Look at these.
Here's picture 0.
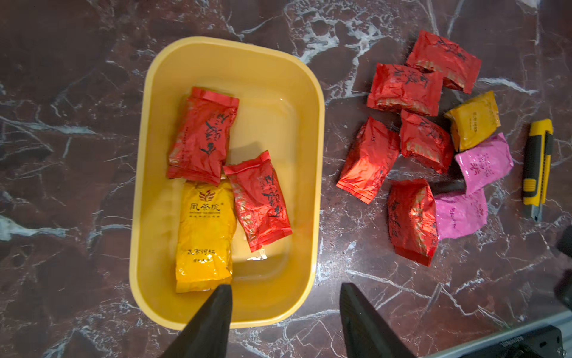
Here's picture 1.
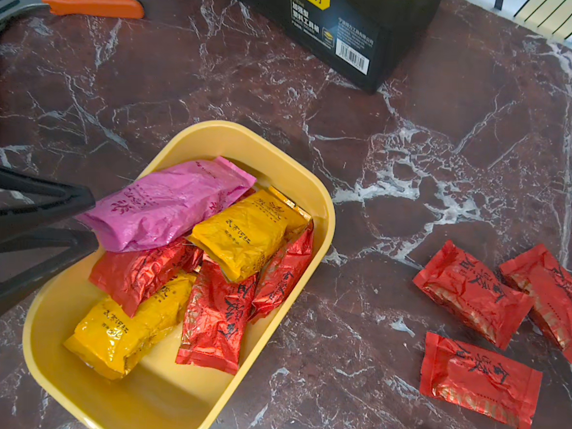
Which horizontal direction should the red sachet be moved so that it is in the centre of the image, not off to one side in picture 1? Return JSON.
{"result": "left"}

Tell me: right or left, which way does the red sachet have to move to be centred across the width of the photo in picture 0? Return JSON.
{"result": "right"}

